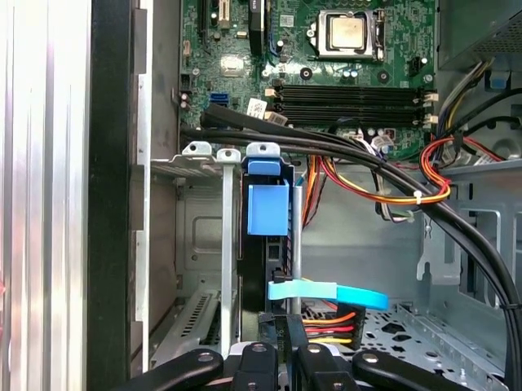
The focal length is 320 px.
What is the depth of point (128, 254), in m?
0.150
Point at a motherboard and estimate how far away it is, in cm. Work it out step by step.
Location: (307, 63)
Edges: (181, 79), (433, 79)
Span in pixels = 433 - 181 = 252 px
Actual span ≈ 24.1 cm
Depth = focal length × actual span / span in pixels = 320 × 24.1 / 252 = 30.6 cm
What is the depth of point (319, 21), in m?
0.304
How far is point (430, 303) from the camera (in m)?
0.314
